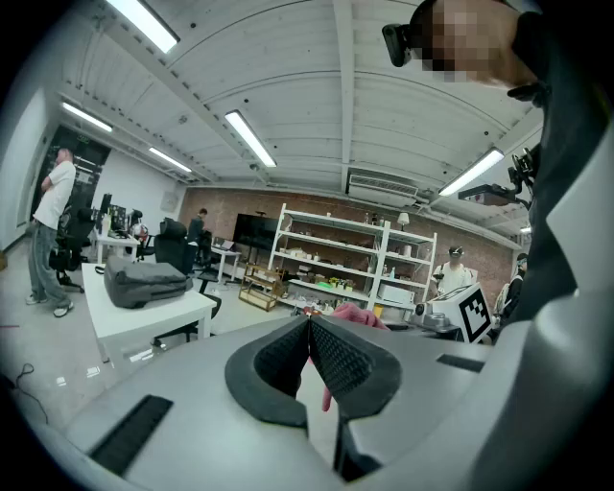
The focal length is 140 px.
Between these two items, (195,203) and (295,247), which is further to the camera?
(195,203)

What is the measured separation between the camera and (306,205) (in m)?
3.587

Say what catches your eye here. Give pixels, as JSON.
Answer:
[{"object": "backpack", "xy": [144, 283]}]

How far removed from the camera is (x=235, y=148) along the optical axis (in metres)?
2.368

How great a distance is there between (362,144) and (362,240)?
199.0cm

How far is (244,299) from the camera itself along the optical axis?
8.564ft

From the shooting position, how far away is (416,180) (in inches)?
84.23

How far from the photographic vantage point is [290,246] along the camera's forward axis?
350.0 centimetres

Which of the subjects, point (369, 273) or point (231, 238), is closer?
point (369, 273)

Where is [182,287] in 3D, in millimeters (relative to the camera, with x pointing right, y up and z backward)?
(-741, -246, -680)

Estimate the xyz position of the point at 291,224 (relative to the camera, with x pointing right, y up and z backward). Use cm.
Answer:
(-43.5, 50.1, -348.1)

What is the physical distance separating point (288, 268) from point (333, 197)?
6.717 ft

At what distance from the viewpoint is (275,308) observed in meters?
2.635

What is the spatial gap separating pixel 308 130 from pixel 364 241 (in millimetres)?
2476

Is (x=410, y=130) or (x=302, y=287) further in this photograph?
(x=302, y=287)

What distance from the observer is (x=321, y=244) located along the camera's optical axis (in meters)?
3.363

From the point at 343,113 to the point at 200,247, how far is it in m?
3.841

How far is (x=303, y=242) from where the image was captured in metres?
3.458
